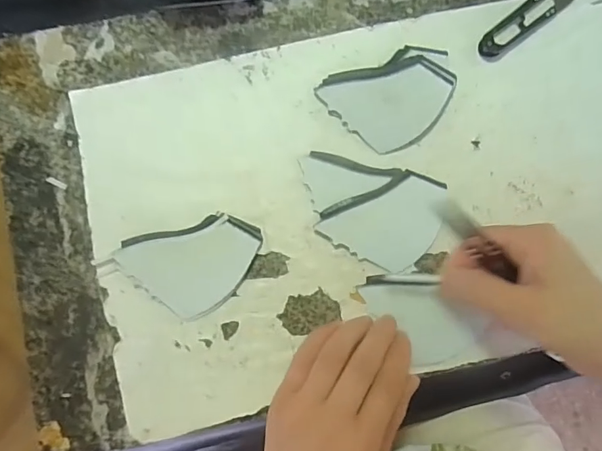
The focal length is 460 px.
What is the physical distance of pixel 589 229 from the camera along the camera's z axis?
320 mm

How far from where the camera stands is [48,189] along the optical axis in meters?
0.343

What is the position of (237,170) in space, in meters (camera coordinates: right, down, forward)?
(-0.044, -0.039, 0.336)

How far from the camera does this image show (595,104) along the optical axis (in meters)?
0.337

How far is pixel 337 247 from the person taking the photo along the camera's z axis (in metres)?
0.325

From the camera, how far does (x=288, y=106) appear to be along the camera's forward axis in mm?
342

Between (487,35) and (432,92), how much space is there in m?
0.064

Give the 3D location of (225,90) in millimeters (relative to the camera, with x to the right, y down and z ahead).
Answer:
(-54, -99, 345)

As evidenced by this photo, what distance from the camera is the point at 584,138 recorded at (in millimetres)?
334

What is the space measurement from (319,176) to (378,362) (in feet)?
0.444

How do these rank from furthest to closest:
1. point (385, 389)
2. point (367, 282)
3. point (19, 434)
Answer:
point (19, 434) → point (367, 282) → point (385, 389)

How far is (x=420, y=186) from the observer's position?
32.6 cm

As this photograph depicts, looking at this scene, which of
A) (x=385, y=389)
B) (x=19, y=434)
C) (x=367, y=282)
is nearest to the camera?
(x=385, y=389)

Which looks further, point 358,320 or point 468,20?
point 468,20

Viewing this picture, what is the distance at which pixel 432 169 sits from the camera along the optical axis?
329mm

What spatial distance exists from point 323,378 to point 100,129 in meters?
0.234

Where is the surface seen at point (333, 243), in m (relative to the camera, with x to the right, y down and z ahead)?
(0.023, 0.013, 0.322)

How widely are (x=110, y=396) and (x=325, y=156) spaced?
221mm

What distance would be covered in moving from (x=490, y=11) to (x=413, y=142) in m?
0.124

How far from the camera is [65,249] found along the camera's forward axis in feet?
1.108

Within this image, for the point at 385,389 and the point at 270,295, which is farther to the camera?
the point at 270,295

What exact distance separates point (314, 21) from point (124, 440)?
0.326 meters
